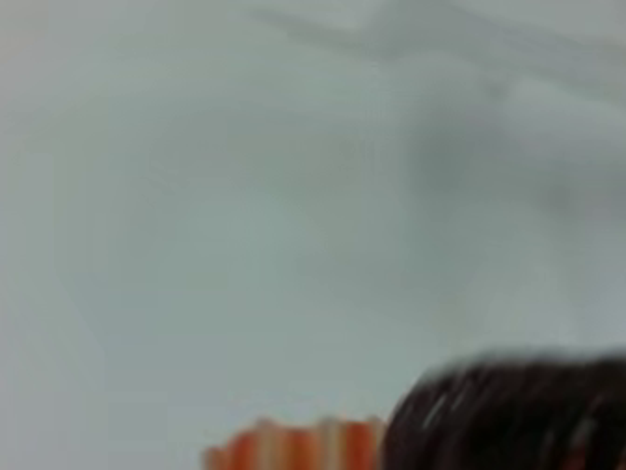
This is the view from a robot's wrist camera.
Q: Tell me the distance between the camera and the spot at <138, 383>.
A) 44.9 centimetres
B) 89.5 centimetres
A: A
Q: The spot at <537, 118> is how far from the camera?
A) 30.3 centimetres
B) 119.8 centimetres
C) 60.2 centimetres
A: C
Q: Which is nearer to the camera, would you say: the spot at <276, 110> or the spot at <623, 258>?
A) the spot at <276, 110>
B) the spot at <623, 258>
A: B
Q: what's the real distance the spot at <71, 32> to the spot at <537, 118>
A) 13.9 centimetres
B) 26.7 centimetres
A: B
Q: I'd like to know the distance between the spot at <138, 383> and the spot at <276, 110>.
A) 20.2 centimetres
B) 35.9 centimetres
C) 63.6 centimetres
D) 112.8 centimetres
A: A
Q: Find the depth of the spot at <71, 32>.
A) 65.4 centimetres
B) 101.7 centimetres
A: A
